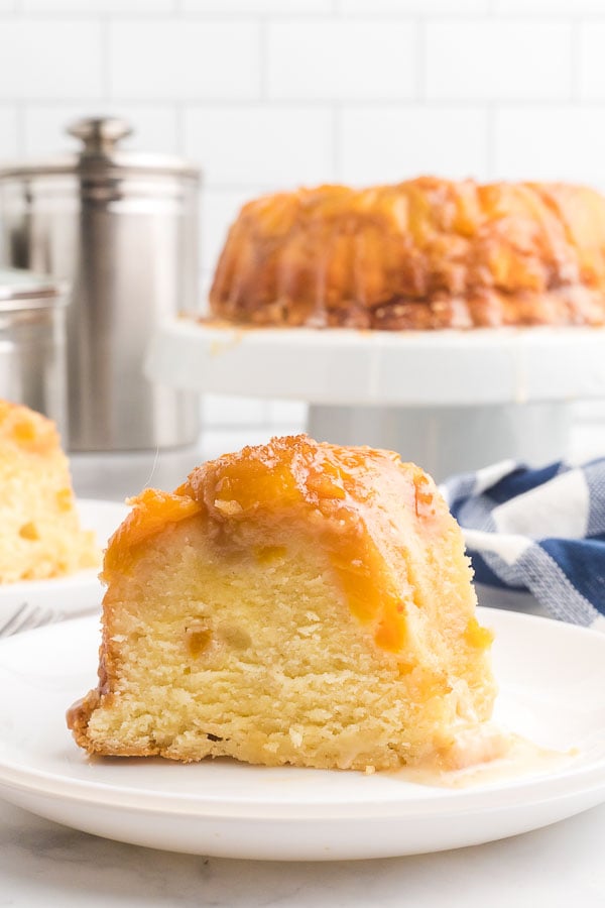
the bundt cake at (288, 617) broader than 0.05 m
Answer:
Yes
Estimate the true distance between the canister knob at (100, 134) and the bundt cake at (288, 617).
Answer:
0.606 m
Say the depth of the bundt cake at (288, 617).
Answer:
0.584 m
How long would the canister knob be if I held it up to a ruler?
Answer:
0.033 m
